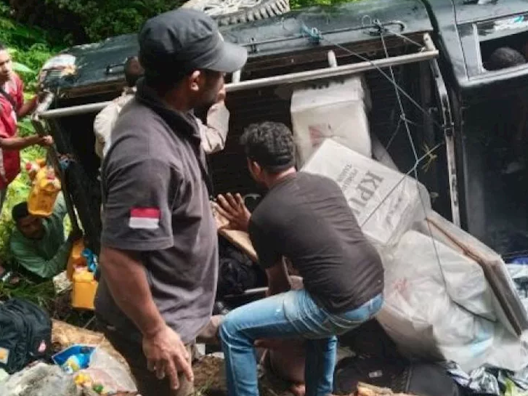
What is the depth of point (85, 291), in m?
4.340
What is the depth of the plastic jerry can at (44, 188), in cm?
468.4
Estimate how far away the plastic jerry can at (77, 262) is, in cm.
444.5
